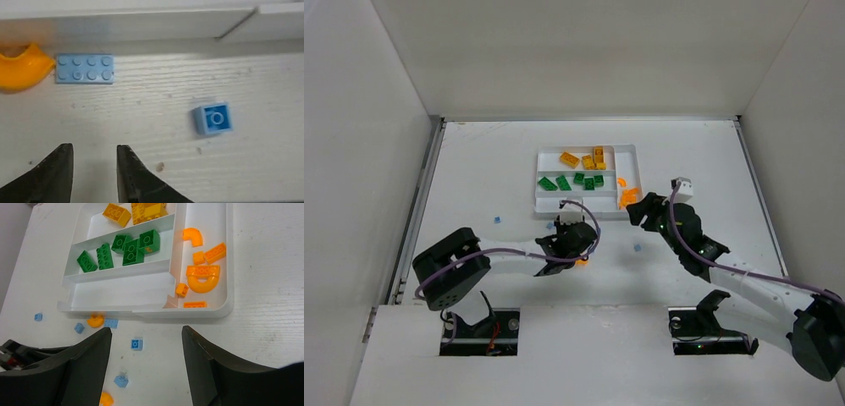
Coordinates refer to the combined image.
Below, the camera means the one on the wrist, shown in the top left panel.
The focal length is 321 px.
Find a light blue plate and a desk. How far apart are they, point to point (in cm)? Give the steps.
Light blue plate: at (85, 69), depth ≈ 17.7 cm
Desk: at (272, 186), depth ≈ 18.4 cm
Difference across the image ≈ 12.6 cm
Depth difference = 18.4 - 17.7 = 0.7 cm
Distance = sqrt(difference across the image^2 + depth difference^2) = sqrt(12.6^2 + 0.7^2) = 12.6 cm
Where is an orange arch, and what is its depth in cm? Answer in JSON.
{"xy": [14, 67], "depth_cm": 16.8}
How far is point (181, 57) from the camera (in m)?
0.185
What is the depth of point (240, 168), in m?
0.183
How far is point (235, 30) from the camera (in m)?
0.165
